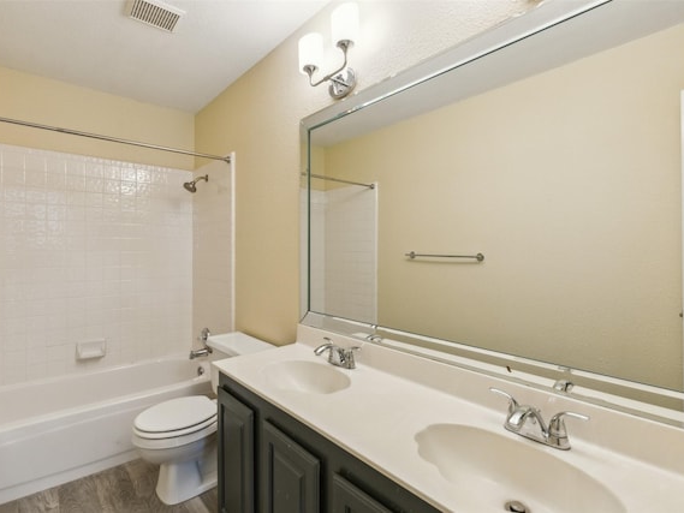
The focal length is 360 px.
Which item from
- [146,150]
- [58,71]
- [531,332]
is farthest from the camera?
[146,150]

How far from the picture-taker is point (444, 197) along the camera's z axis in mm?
1300

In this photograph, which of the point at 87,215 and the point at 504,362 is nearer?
the point at 504,362

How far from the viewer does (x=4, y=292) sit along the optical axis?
2221 millimetres

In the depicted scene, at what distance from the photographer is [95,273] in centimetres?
254

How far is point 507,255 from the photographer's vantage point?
1.12 metres

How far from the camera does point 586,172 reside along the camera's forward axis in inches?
37.5

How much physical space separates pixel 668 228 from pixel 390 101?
3.26ft

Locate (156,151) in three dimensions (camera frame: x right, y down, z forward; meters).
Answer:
(-1.49, -0.84, 2.81)

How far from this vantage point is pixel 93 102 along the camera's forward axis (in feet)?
8.30

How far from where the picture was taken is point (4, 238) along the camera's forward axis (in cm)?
222

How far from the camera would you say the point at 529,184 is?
3.51ft

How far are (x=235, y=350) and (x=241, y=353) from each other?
0.08 meters

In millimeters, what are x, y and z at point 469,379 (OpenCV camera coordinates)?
(394, 380, 1112)

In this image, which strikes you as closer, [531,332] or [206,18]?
[531,332]

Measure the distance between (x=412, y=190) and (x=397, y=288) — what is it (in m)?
0.40

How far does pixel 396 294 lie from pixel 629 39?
3.33 feet

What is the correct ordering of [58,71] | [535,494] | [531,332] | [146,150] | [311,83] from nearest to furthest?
[535,494] → [531,332] → [311,83] → [58,71] → [146,150]

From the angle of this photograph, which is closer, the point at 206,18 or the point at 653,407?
the point at 653,407

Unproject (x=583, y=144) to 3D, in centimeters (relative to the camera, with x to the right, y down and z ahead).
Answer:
(64, -30, 96)

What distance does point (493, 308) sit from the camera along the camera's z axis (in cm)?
116

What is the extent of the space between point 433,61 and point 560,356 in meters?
1.03

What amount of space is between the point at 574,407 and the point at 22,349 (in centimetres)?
302
